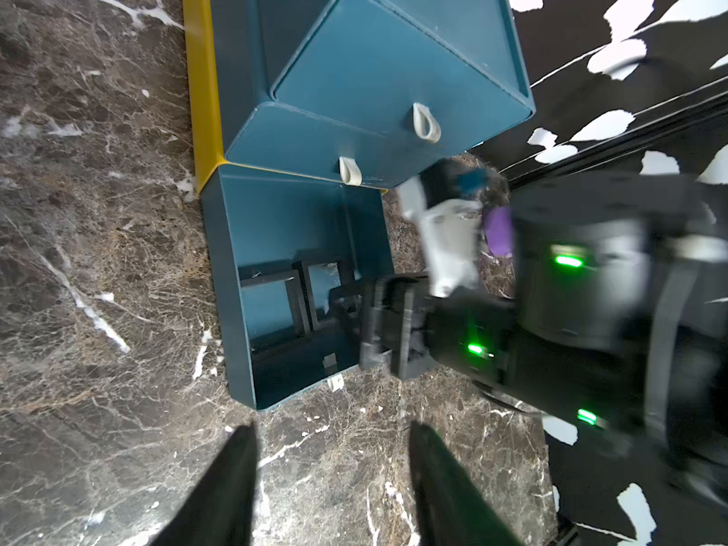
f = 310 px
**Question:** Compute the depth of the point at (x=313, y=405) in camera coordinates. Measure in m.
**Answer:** around 0.321 metres

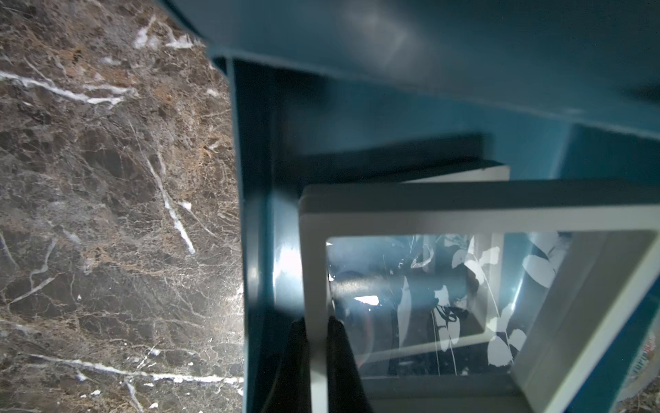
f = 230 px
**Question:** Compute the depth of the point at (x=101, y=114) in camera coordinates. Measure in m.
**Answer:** around 0.190 metres

